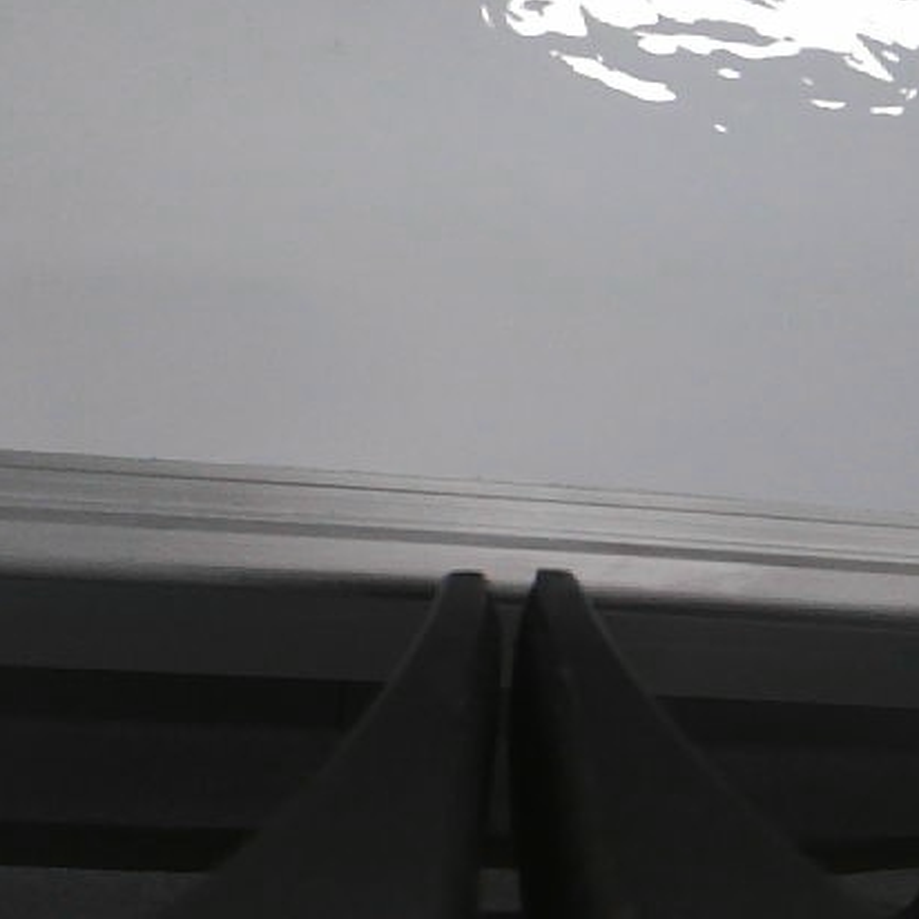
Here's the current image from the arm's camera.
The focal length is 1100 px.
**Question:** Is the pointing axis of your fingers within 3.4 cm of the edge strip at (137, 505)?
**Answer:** no

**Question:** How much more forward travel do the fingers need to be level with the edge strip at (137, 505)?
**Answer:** 55 mm

